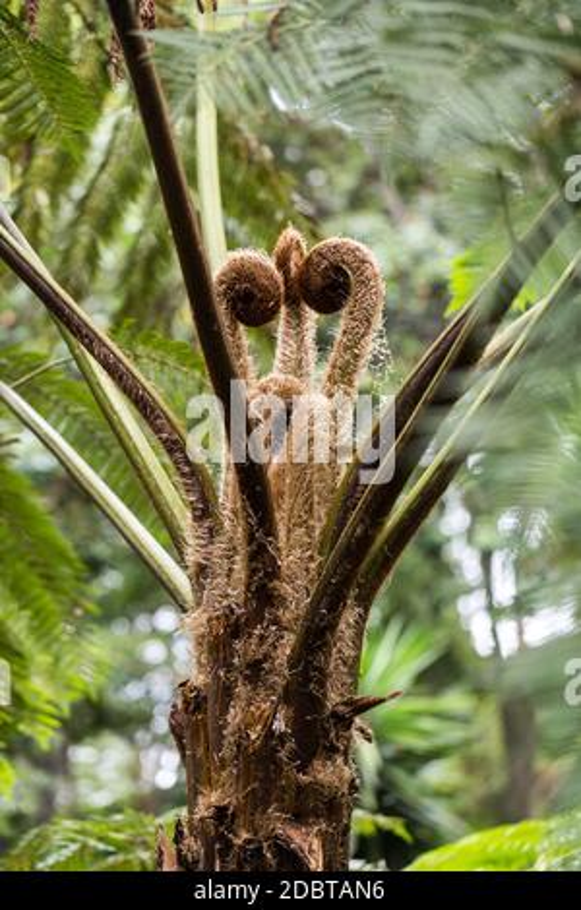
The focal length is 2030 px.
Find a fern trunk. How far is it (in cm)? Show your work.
Position in the image: (258, 796)
Edges: (171, 727), (347, 847)
Size in pixels = sqrt((347 - 171)**2 + (847 - 727)**2) = 213 px
Physical size ~ 18.0 cm
Depth = focal length * physical size / size in pixels = 2030 * 18.0 / 213 = 171.5 cm
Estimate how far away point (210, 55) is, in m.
1.44
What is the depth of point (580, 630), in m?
1.29
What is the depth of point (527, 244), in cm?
142.7
